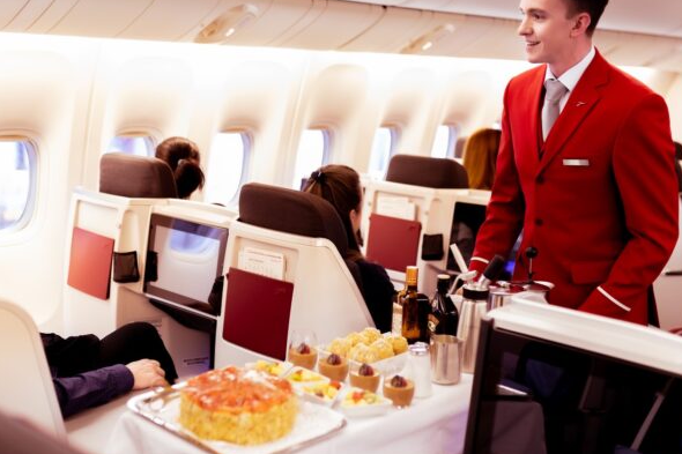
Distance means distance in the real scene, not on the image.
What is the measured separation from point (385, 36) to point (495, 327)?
16.7 ft

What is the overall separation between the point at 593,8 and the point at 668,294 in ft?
10.7

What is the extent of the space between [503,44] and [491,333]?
6.71m

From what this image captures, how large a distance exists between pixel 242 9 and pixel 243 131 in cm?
249

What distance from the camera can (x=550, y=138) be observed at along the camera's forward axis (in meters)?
2.96

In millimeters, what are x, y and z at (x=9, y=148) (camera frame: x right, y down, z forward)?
(-2390, -567, 5947)

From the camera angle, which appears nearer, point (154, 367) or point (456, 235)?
point (154, 367)

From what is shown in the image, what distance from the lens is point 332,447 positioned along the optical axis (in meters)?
2.06

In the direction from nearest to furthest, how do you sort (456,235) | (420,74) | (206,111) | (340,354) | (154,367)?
1. (340,354)
2. (154,367)
3. (456,235)
4. (206,111)
5. (420,74)

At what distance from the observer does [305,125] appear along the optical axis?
8284 mm

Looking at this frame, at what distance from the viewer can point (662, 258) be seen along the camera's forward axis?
278cm

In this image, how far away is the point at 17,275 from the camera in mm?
6004

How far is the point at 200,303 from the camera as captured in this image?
382 centimetres

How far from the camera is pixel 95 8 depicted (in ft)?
15.1

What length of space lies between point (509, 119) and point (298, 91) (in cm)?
511

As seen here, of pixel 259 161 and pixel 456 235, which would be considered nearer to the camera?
pixel 456 235

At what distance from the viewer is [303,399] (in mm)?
2256

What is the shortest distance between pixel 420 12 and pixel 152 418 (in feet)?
17.0

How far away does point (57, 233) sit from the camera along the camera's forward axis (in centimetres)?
610

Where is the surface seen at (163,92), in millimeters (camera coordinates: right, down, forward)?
(-1418, -1071, 6625)

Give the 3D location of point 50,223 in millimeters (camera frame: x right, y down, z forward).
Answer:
(-2139, -25, 6076)

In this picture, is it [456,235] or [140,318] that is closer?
[140,318]

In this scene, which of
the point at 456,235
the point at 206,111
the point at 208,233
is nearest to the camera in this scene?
the point at 208,233
